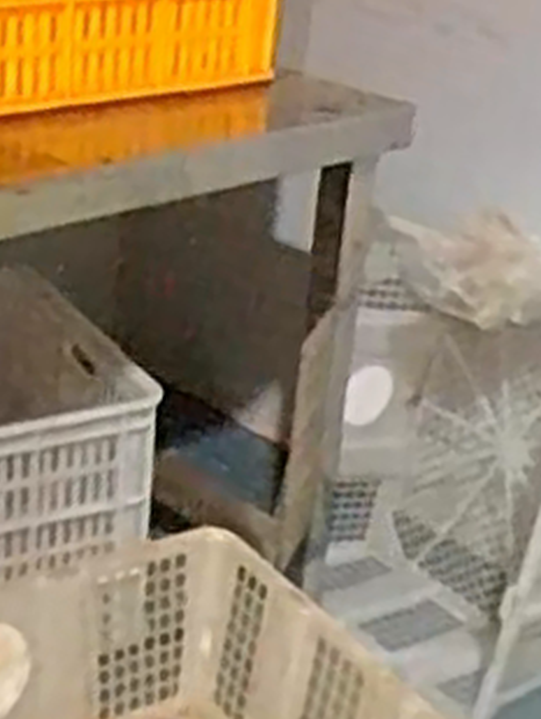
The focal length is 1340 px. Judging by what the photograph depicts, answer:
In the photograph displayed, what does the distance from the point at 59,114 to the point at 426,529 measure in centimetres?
85.8

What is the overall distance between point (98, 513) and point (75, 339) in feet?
0.731

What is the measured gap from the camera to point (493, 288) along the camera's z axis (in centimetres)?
134.6

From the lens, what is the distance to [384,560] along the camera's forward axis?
5.574 ft

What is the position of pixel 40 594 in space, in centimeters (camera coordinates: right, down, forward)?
(-18.1, 18.5, 107.0)

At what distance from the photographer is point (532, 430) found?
1575 millimetres

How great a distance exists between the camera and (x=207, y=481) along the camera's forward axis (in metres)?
1.635

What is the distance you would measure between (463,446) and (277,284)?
1.111ft

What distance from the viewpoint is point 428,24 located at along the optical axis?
5.240ft

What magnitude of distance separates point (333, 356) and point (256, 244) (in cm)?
27.7

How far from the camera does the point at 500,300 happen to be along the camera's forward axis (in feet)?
4.393

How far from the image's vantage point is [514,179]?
1568mm

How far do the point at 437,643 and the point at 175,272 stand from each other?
623 mm

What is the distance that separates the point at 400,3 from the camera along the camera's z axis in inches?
63.11

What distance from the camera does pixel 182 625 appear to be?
45.60 inches

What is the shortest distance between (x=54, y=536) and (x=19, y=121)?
18.61 inches

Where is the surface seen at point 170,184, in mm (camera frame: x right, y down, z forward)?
(-78, -137, 1048)

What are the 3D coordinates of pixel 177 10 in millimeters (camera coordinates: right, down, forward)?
(-79, -303, 1144)
